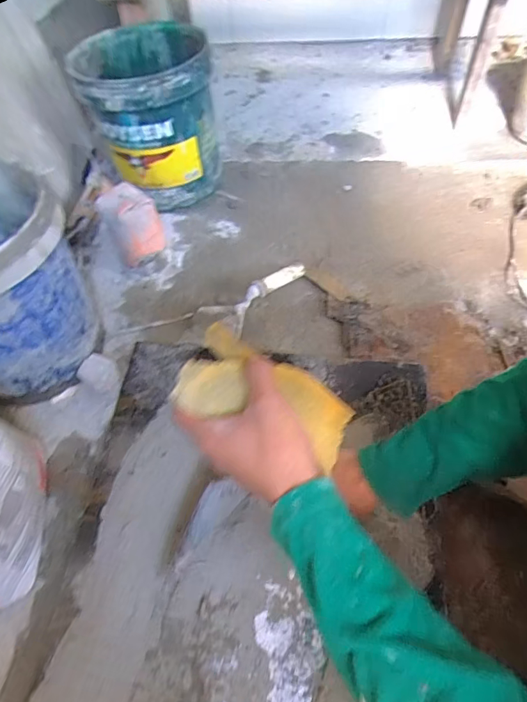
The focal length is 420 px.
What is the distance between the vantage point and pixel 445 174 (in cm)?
114.8

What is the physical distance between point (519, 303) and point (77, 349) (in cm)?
86.8

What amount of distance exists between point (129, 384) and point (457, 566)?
0.601m

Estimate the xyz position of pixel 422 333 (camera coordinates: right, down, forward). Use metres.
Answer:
(0.313, -0.035, 0.836)

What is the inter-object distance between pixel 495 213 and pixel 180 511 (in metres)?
1.031

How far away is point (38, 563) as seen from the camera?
61.8 centimetres

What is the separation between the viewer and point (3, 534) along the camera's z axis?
548 millimetres

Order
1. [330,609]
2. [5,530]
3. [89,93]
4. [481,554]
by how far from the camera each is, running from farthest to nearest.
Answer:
[89,93], [481,554], [5,530], [330,609]

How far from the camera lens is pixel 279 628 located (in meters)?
0.534

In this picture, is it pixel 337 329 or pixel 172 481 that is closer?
pixel 172 481

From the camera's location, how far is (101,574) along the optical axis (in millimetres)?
582

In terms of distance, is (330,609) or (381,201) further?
(381,201)

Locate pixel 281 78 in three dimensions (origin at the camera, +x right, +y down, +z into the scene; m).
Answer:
(0.063, -0.944, 1.467)

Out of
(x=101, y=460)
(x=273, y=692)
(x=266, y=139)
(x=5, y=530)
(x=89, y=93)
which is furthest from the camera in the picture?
(x=266, y=139)

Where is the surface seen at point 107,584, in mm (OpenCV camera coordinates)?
(-209, 313, 570)

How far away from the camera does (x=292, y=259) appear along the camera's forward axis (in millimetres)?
986

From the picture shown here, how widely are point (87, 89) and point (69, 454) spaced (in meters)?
0.683

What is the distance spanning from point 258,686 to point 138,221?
0.757 meters

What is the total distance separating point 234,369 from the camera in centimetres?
34.1

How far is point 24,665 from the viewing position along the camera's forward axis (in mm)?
556

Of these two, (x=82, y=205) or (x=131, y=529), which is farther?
(x=82, y=205)

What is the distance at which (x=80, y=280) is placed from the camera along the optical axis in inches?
28.75

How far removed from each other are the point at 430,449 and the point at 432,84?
5.372ft
